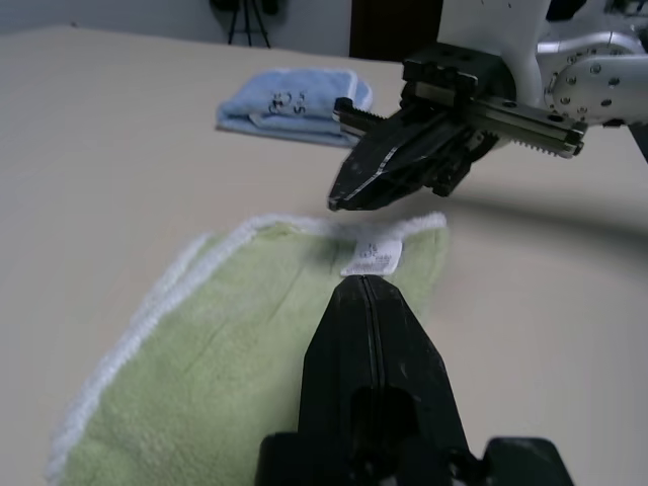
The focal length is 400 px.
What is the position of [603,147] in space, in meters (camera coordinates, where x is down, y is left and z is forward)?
(-0.114, -0.312, 0.439)

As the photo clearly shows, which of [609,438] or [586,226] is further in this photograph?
[586,226]

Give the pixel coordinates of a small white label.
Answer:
(372, 258)

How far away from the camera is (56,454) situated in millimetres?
164

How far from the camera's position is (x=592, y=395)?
0.202m

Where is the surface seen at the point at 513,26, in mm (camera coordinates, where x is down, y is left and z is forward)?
(-110, -93, 194)

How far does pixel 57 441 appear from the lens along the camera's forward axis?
17.1 cm

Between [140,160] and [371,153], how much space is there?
0.992ft

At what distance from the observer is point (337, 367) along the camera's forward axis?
82 millimetres

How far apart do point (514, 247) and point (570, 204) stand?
0.316 ft

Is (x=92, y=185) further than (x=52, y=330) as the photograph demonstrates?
Yes

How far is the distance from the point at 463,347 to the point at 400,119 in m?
0.130

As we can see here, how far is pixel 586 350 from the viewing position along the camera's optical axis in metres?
0.224

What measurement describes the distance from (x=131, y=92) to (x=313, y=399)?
0.613 metres

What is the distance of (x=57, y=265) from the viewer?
10.57 inches

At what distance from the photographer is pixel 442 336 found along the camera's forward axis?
23.1cm

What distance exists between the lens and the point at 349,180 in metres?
0.170
